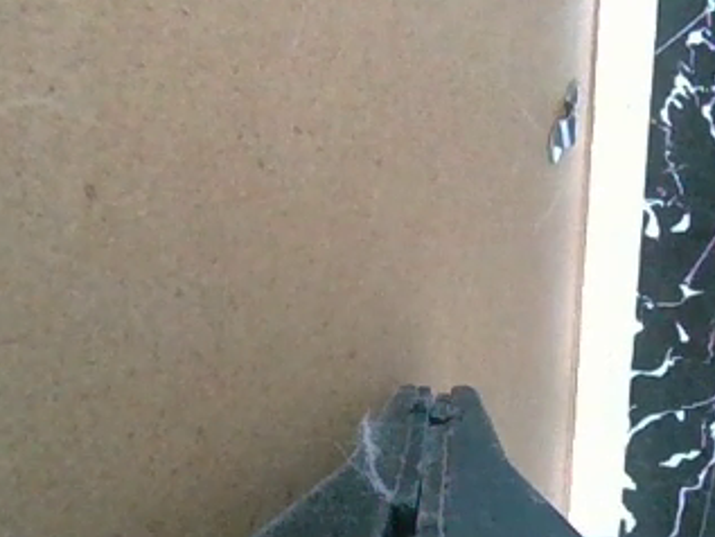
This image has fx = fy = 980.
- Give me the depth of point (709, 145). Reply in plain English.
- In this image, the depth of point (709, 145) is roughly 8.6 inches.
- For this image, determine the depth of point (605, 172). Reply in plain English.
- Point (605, 172) has a depth from the camera of 9.5 inches.
- depth check: point (420, 483) beyond point (673, 317)? Return a boolean.
- false
- please estimate depth for point (445, 364)
Reply in plain English.
- Seen from the camera, point (445, 364) lies at a depth of 7.9 inches.
- For this image, determine the depth of point (625, 375). Reply in plain English.
- The distance between the lens and point (625, 375) is 9.7 inches.
- How far does point (671, 362) lie from the point of view of this shot? Reply in plain English.
- The scene depth at point (671, 362) is 9.3 inches.
